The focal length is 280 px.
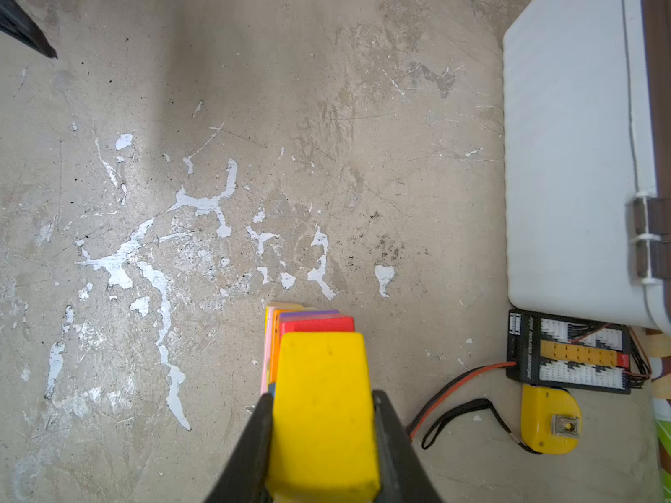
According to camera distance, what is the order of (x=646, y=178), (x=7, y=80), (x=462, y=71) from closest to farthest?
(x=646, y=178) < (x=7, y=80) < (x=462, y=71)

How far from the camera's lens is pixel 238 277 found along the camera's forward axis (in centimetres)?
25.8

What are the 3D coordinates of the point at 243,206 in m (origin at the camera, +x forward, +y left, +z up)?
(0.267, 0.089, 0.041)

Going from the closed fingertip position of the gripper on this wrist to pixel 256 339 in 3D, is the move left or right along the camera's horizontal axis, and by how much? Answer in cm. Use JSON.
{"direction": "left", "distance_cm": 6.6}

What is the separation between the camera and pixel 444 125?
32.8 centimetres

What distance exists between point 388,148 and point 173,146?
0.711 feet

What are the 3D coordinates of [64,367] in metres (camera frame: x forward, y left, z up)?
(0.219, 0.225, -0.090)

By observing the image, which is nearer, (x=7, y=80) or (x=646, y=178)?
(x=646, y=178)

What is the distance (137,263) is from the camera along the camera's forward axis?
24.0 centimetres

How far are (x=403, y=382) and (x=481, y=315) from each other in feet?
0.36

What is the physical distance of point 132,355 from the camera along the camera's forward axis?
0.760ft

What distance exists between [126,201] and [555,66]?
41.3 centimetres

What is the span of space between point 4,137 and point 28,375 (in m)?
0.19

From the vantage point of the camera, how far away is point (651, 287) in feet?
0.63

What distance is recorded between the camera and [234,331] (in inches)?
9.95

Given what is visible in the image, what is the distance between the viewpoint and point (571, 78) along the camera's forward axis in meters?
0.26

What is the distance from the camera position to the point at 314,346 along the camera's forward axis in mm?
96

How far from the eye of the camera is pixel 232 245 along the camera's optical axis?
26.0cm

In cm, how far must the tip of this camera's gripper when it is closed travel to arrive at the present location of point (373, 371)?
19.9

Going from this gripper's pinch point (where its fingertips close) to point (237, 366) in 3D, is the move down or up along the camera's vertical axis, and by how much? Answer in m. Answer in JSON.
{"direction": "down", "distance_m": 0.047}

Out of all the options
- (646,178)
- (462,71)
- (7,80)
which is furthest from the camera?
(462,71)

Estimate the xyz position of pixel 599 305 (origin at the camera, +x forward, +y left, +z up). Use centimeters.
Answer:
(22.7, -19.8, -3.8)

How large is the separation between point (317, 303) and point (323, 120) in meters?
0.18

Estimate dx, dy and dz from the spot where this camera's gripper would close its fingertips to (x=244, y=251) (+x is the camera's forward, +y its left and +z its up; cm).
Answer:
(16.8, 8.0, 4.9)

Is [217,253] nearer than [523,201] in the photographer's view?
Yes

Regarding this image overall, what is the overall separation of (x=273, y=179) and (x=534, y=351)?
31.1 centimetres

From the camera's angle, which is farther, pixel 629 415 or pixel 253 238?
pixel 629 415
